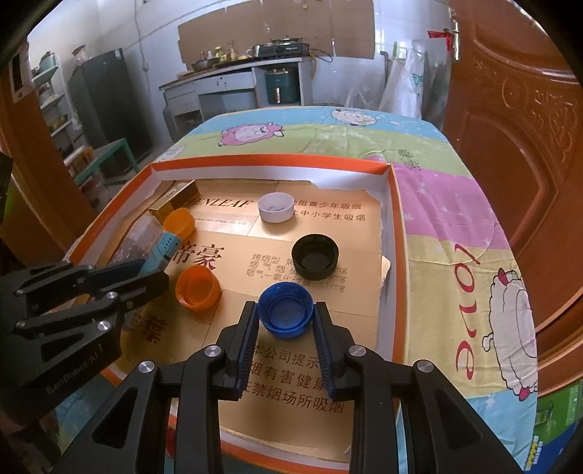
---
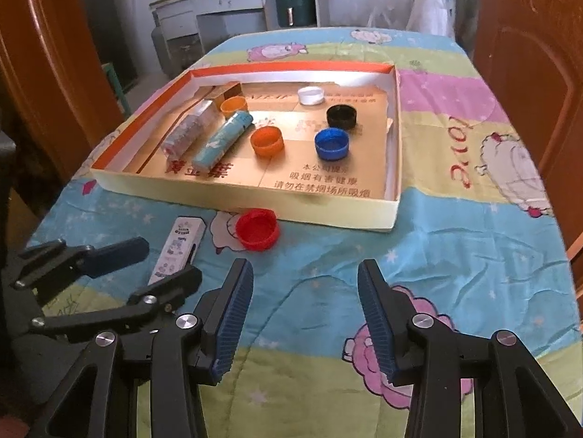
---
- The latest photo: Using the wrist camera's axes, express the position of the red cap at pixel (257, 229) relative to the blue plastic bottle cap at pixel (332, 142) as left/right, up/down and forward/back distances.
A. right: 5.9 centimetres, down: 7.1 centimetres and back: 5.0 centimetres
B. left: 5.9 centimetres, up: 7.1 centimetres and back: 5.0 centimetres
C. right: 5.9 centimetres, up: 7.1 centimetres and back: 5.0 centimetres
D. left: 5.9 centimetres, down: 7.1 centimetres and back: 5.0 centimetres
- D
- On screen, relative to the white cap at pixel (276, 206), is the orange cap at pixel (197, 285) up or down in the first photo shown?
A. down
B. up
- A
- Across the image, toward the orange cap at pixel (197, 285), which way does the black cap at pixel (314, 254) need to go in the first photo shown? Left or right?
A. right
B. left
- B
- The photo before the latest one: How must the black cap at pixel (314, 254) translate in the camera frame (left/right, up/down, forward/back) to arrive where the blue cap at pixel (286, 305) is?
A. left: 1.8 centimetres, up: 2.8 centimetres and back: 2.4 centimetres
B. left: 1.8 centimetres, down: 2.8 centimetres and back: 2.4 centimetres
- B
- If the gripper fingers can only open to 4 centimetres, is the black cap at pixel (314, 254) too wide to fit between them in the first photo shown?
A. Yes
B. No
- B
